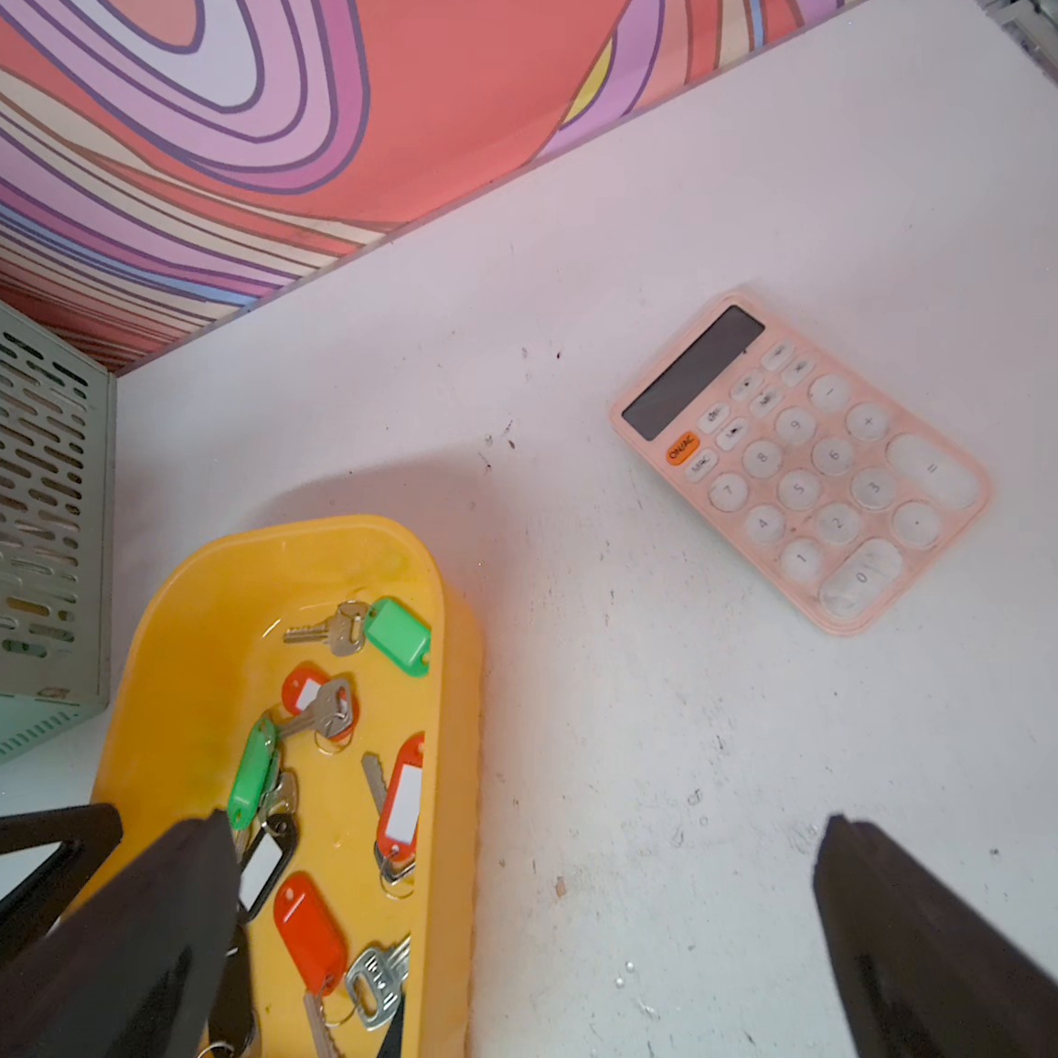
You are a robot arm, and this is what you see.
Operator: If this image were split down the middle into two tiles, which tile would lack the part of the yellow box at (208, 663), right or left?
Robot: right
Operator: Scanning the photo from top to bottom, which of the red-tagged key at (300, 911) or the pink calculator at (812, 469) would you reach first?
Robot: the pink calculator
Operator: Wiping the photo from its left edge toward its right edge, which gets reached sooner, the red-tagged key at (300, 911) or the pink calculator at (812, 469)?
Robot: the red-tagged key
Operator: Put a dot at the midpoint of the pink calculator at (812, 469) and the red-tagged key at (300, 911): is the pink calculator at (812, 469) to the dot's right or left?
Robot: right
